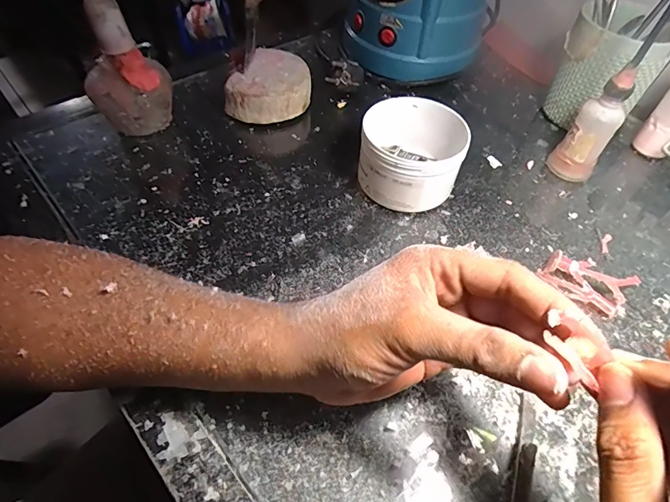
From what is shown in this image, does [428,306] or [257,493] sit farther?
[257,493]

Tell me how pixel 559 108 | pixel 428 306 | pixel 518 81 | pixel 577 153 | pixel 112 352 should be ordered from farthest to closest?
1. pixel 518 81
2. pixel 559 108
3. pixel 577 153
4. pixel 112 352
5. pixel 428 306

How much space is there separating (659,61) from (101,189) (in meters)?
0.54

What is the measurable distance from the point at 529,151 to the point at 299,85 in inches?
9.95

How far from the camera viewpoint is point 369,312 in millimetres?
198

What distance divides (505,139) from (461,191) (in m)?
0.11

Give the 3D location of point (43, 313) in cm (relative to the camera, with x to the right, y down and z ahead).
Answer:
(-15.6, 3.4, 23.0)

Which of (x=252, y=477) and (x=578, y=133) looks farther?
(x=578, y=133)

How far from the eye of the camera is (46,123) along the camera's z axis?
446 mm

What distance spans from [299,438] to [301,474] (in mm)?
20

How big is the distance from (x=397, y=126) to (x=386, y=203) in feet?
0.27

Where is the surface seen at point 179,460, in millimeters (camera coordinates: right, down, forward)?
(-91, 124, 250)

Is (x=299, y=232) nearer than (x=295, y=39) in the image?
Yes

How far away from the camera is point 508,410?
0.27 meters

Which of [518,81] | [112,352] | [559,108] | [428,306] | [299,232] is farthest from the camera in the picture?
[518,81]

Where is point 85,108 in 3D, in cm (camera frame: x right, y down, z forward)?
(-26.9, -15.4, 46.2)

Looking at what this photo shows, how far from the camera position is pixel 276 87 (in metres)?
0.42

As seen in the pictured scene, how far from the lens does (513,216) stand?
384mm

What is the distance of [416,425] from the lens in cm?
26.6

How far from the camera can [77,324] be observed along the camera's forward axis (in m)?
0.23

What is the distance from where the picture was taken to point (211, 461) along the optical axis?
0.823 ft

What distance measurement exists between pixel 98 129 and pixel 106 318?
28.9 centimetres

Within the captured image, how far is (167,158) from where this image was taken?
0.41 metres
